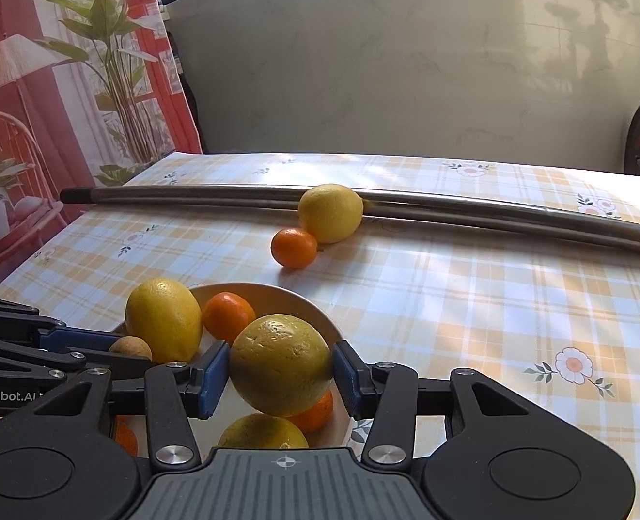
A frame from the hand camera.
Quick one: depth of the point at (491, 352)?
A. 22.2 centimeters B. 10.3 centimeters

A. 22.2 centimeters

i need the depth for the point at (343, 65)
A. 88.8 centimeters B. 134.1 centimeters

B. 134.1 centimeters

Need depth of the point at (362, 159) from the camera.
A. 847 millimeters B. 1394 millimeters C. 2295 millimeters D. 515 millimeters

D. 515 millimeters

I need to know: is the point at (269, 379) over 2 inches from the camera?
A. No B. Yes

B. Yes

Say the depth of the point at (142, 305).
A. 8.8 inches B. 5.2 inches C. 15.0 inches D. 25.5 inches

A. 8.8 inches

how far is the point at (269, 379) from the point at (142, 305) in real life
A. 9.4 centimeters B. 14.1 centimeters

B. 14.1 centimeters

